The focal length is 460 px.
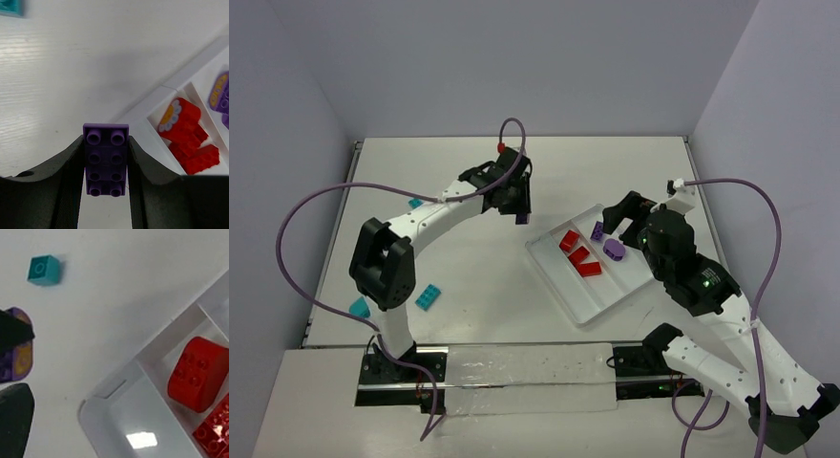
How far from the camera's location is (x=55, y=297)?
56.7 centimetres

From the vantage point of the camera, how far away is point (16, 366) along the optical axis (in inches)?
15.06

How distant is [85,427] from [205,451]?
120mm

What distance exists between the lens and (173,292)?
47.2 centimetres

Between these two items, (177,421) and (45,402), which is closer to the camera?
(177,421)

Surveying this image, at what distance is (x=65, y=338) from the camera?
0.540 m

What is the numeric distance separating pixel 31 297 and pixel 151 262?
17.3cm

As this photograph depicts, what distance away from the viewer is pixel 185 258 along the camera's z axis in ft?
1.557

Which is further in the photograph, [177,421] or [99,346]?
[99,346]

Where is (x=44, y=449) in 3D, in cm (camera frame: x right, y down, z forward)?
(-7.6, 11.7, 51.4)

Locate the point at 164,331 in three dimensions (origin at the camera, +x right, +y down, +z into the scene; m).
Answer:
(0.047, -0.011, 0.422)

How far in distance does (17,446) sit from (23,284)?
19.08 inches

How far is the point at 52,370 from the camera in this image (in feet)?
1.763

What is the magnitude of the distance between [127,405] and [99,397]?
0.099 feet

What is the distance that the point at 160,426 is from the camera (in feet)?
1.423

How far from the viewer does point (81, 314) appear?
536mm

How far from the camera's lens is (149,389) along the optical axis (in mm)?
450

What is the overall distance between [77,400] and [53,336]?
89 millimetres

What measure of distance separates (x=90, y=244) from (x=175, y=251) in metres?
0.121

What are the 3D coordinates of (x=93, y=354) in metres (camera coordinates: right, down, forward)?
(-0.022, 0.012, 0.511)
